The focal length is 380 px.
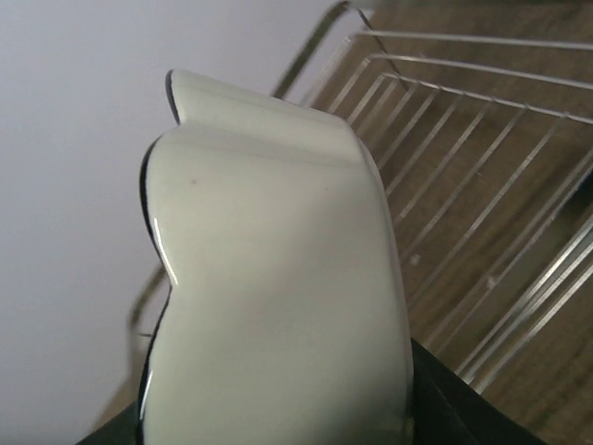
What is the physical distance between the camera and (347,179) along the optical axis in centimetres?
7.6

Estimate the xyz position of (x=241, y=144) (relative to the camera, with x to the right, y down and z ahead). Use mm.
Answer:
(-10, -14, 70)

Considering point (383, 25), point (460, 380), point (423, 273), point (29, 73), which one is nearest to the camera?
point (460, 380)

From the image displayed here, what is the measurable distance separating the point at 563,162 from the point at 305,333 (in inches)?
10.37

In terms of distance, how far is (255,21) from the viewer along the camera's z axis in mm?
489

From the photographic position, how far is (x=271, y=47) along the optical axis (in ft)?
1.678

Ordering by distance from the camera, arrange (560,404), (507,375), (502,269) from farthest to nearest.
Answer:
(502,269)
(507,375)
(560,404)

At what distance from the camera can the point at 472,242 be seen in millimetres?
273

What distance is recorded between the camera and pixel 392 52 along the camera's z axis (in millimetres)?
454

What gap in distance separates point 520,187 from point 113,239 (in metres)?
0.507

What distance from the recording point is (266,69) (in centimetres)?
52.2

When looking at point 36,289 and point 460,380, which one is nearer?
point 460,380

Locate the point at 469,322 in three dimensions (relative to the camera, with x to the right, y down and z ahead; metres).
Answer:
(0.116, 0.067, 0.251)

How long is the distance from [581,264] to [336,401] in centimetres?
22.2

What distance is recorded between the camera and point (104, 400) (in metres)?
0.665

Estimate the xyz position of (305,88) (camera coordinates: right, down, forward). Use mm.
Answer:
(13, -197, 555)

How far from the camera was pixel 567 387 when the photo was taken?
19.7 cm

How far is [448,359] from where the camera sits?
0.250 meters

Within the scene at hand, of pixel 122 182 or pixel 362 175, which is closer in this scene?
pixel 362 175

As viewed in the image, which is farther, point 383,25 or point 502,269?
point 383,25

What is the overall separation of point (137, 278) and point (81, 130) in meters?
0.233

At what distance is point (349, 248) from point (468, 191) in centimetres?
25.9

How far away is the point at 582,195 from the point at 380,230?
225 mm
